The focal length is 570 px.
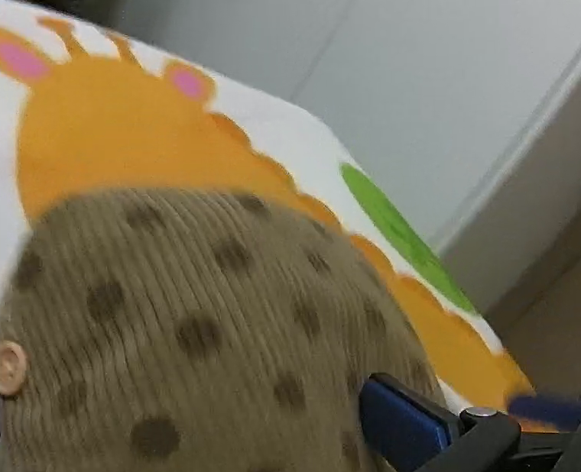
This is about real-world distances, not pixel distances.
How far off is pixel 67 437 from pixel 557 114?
0.746 m

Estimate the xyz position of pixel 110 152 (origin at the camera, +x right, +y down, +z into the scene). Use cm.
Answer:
(-9.2, -4.4, 28.4)

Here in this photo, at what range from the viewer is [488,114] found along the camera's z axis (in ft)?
2.469

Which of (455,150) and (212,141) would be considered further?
(455,150)

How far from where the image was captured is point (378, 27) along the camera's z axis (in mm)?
868

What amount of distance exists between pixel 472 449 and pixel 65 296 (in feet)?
0.281

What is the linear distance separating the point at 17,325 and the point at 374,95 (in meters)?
0.825

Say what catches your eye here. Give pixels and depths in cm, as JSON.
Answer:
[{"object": "pale button", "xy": [11, 367], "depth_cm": 11.0}]

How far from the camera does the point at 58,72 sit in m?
0.307

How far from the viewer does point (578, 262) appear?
1157 millimetres

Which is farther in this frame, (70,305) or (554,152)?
(554,152)

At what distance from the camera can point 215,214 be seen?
132 millimetres

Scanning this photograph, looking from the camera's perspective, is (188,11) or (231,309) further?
(188,11)

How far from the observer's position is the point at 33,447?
0.102 meters

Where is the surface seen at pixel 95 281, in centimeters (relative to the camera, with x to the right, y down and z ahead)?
(-4.0, 1.0, 11.4)

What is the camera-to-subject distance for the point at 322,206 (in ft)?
1.195

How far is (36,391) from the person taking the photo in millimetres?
107

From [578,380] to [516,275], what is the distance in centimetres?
28.3
